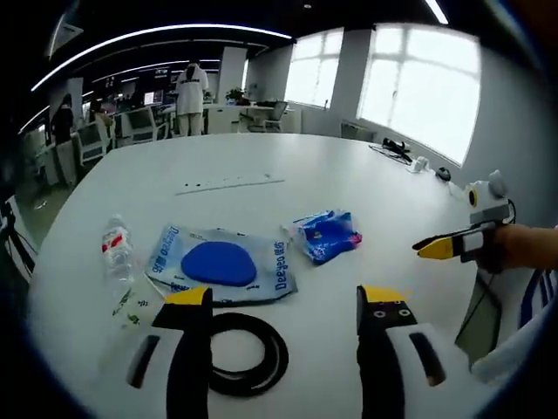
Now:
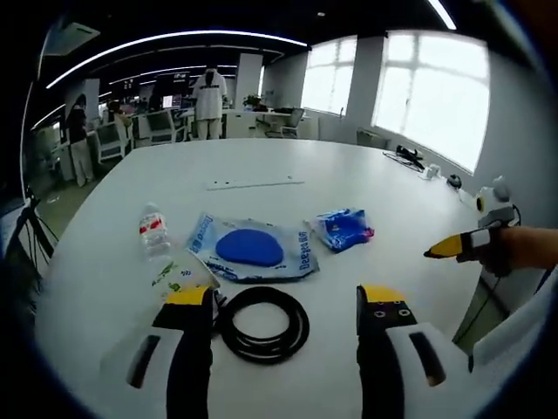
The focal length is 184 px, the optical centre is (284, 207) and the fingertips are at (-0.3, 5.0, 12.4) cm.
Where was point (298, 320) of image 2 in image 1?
[275, 349]
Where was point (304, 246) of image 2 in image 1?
[281, 261]
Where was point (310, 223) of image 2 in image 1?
[288, 231]
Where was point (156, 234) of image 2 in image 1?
[117, 252]
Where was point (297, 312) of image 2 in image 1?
[273, 339]
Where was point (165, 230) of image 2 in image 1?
[125, 247]
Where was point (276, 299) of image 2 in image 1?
[250, 326]
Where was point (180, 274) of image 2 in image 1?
[138, 304]
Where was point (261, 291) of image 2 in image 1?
[232, 317]
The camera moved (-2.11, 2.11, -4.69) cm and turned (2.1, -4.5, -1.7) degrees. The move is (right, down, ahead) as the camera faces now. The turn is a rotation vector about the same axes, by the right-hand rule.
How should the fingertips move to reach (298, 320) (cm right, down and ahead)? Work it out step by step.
Match in image 1: (275, 349)
Lens distortion: too large to triangulate
Depth ~ 19.8 cm
Right of the camera ~ 1.8 cm
Down from the camera ~ 14.1 cm
Offset = (right, down, depth) - fingertips = (1.8, 14.1, 19.8) - (-0.3, 5.0, 12.4) = (2.1, 9.1, 7.4) cm
Between the fingers? no
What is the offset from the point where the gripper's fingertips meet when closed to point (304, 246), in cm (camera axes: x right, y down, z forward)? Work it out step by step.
Match in image 1: (281, 261)
Lens distortion: small
Without the rotation = (281, 261) rotated by (-2.1, 4.5, 1.7) degrees = (294, 269)
Shift in y = 269 - 246 = 23 px
Pixels from centre = 269 - 207 = 62 px
Depth = (focal length * move down - pixels from centre * move ahead) / shift = (184 * 2.11 - 62 * (-4.69)) / 23 = (388.24 - (-290.78)) / 23 = 679.02 / 23 = 29.5 cm
Right of the camera ~ 3.3 cm
Down from the camera ~ 6.4 cm
Offset = (right, down, depth) - fingertips = (3.3, 6.4, 29.5) - (-0.3, 5.0, 12.4) = (3.6, 1.4, 17.1) cm
Between the fingers? no
